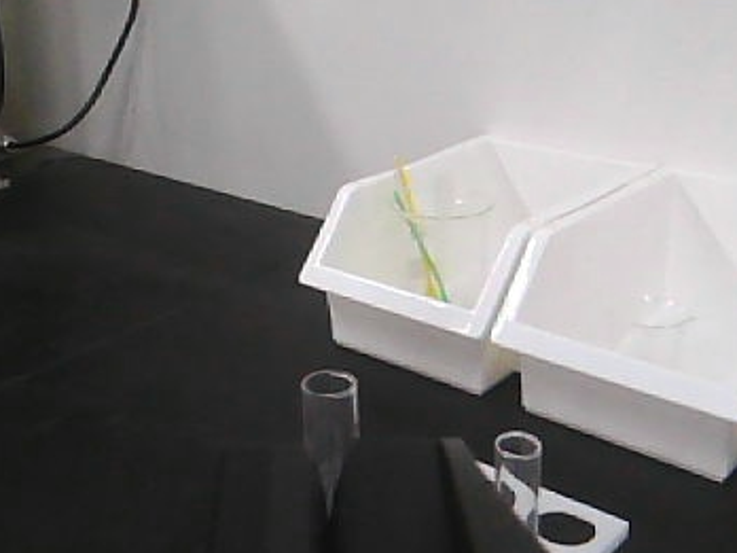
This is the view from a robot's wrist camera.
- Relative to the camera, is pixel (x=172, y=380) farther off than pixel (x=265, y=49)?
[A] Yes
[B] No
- B
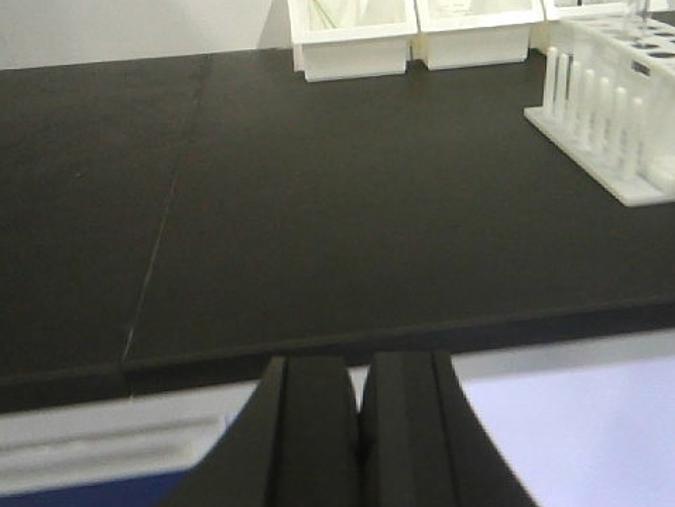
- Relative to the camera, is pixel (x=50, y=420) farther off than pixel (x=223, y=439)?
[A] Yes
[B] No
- A
